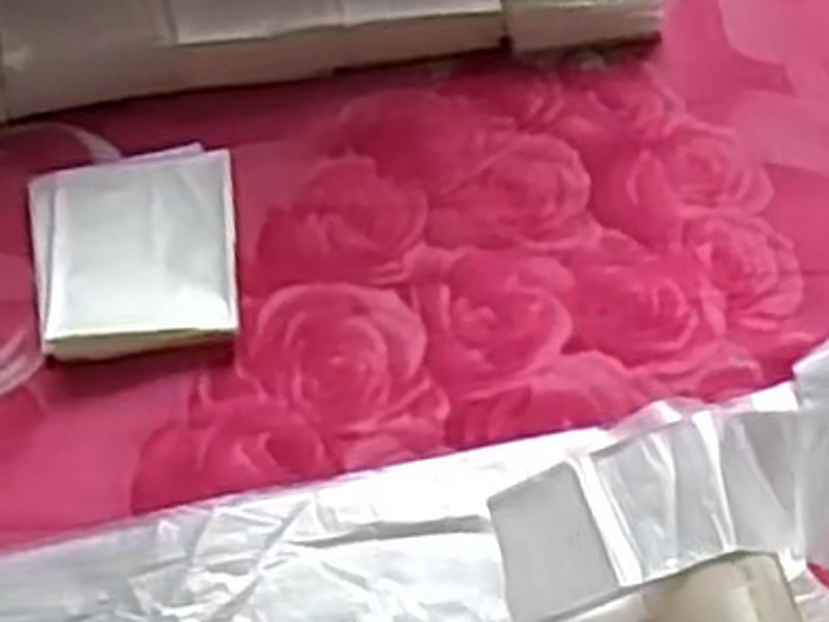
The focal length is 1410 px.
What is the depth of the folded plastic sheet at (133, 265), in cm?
50.7
